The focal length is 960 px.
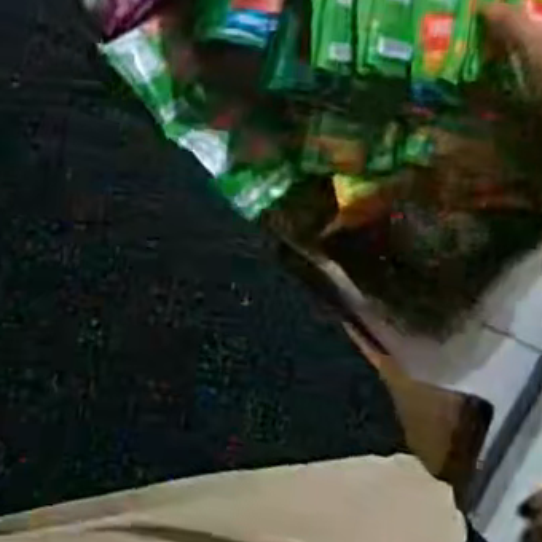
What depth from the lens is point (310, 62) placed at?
0.603 m

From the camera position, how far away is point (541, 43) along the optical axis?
57.5 centimetres

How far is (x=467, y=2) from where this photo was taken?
618mm

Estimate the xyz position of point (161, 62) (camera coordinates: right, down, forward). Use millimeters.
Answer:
(-82, -157, 713)

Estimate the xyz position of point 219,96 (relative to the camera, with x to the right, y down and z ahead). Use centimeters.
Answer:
(-3.9, -13.1, 71.2)

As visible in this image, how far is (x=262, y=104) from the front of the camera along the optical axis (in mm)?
691

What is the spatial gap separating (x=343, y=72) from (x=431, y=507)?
0.912 feet

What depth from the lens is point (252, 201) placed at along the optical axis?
2.279 ft

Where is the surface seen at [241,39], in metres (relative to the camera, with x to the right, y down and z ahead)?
(-0.020, -0.159, 0.650)

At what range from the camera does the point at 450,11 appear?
612 mm

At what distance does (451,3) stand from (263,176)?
176mm

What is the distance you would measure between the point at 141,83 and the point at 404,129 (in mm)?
195

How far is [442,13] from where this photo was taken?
60.9 cm

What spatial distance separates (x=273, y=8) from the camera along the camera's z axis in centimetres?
63.8

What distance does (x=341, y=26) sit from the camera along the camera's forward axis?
59.8cm
